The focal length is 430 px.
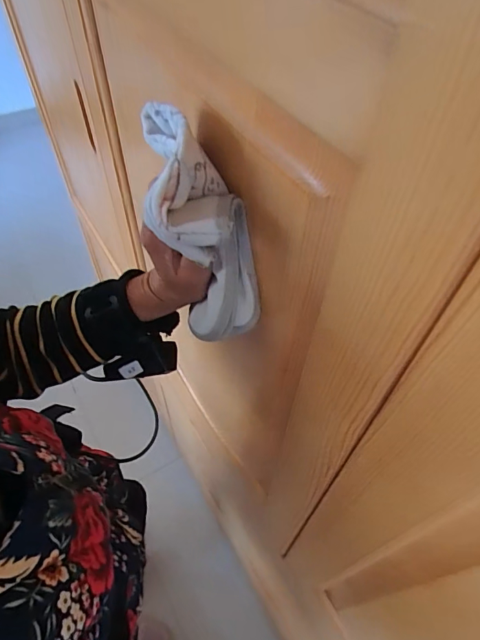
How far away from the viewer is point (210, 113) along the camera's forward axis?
28.3cm

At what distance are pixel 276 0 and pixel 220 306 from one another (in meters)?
0.195

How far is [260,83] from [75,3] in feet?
1.085

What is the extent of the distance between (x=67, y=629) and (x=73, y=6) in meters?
0.519

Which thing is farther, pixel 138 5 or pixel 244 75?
pixel 138 5

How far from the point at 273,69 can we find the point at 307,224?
2.99 inches

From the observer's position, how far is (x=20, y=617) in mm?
212

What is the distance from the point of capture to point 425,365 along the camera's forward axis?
0.183 meters

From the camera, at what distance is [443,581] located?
10.33 inches

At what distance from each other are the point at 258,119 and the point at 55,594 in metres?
0.282

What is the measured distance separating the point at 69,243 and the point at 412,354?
7.443 feet

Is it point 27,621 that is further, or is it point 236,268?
point 236,268

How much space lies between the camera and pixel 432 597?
282 millimetres

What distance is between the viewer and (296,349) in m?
0.334

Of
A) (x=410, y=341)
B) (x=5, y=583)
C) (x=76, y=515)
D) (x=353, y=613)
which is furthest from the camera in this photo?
(x=353, y=613)

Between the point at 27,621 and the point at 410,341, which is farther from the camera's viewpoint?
the point at 27,621

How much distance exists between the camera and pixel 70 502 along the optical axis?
27.0cm

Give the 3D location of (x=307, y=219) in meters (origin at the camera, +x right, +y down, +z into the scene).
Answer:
(0.037, -0.054, 0.233)

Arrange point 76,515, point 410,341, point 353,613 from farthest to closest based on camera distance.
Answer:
1. point 353,613
2. point 76,515
3. point 410,341

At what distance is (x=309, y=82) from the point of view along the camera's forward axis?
0.185 metres

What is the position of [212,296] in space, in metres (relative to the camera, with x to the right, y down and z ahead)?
(-0.021, -0.018, 0.329)

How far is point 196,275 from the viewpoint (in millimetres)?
325

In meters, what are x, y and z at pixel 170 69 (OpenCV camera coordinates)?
(-0.050, -0.181, 0.313)
